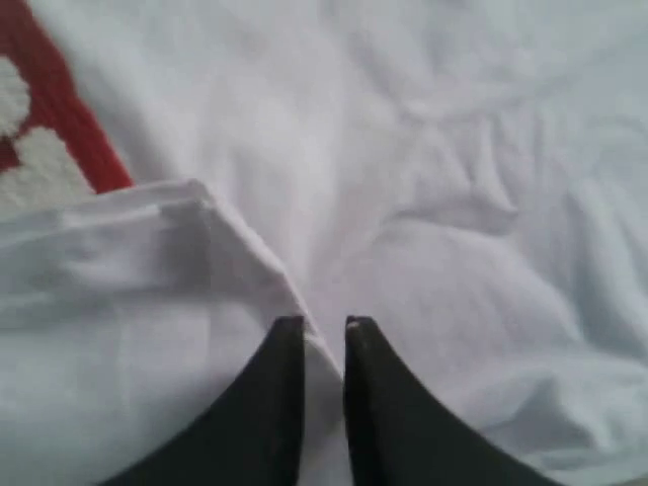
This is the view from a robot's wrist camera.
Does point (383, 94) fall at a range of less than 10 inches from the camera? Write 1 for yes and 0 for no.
1
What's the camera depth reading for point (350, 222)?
approximately 5.7 inches
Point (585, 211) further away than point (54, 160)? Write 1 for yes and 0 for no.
1
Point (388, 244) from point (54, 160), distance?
approximately 3.8 inches
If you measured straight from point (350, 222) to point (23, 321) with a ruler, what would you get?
approximately 3.5 inches
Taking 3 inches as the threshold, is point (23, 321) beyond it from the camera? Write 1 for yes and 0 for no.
1
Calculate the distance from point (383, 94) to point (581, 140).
approximately 2.6 inches
